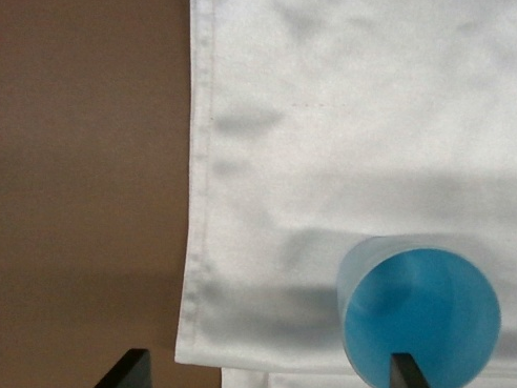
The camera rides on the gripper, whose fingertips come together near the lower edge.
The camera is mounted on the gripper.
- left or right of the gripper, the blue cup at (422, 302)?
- right
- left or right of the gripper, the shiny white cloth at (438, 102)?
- right
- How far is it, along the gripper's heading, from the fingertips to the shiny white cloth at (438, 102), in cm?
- about 11 centimetres
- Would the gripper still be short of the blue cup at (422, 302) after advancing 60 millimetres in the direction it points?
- yes
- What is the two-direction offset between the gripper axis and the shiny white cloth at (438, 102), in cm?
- 10 centimetres to the right, 13 centimetres up
